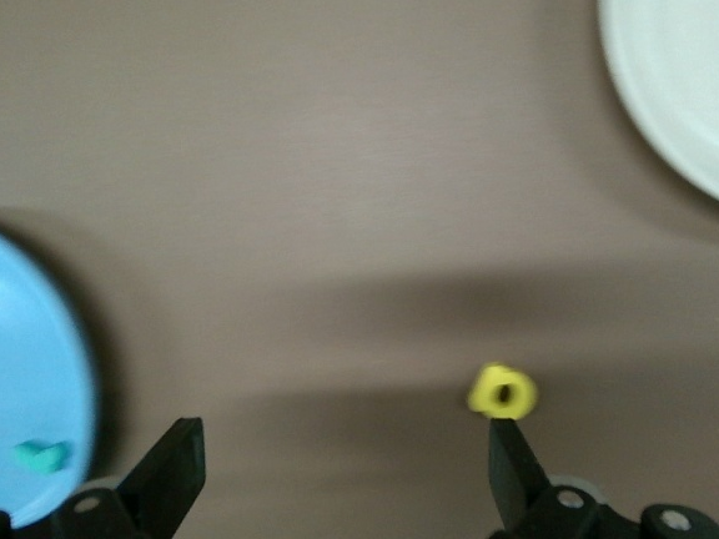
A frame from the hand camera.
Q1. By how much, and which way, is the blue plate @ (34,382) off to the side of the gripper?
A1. Just about 173 millimetres to the left.

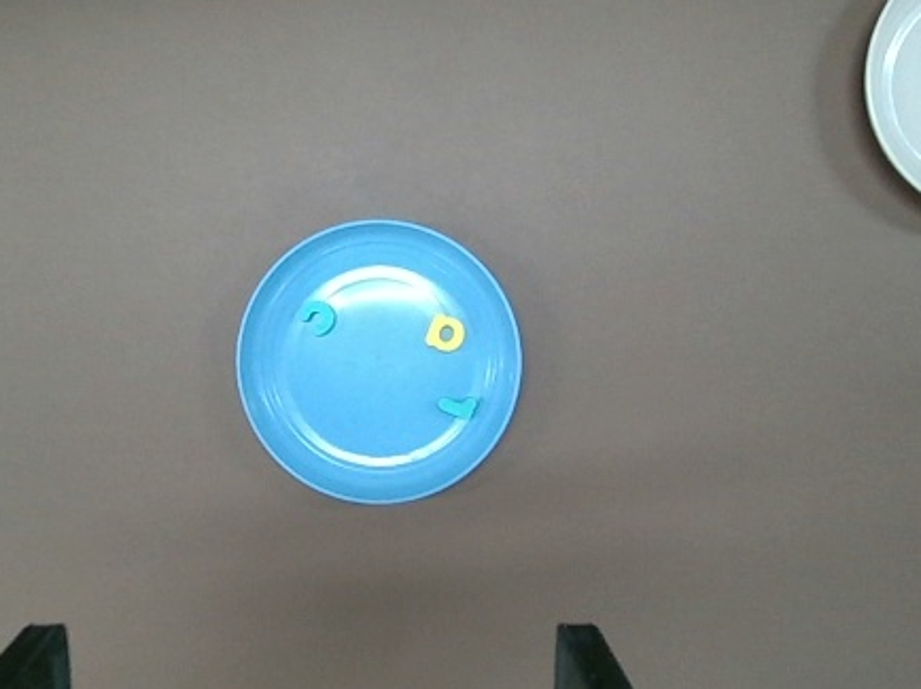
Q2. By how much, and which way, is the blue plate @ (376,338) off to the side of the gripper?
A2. Just about 16 millimetres to the right.

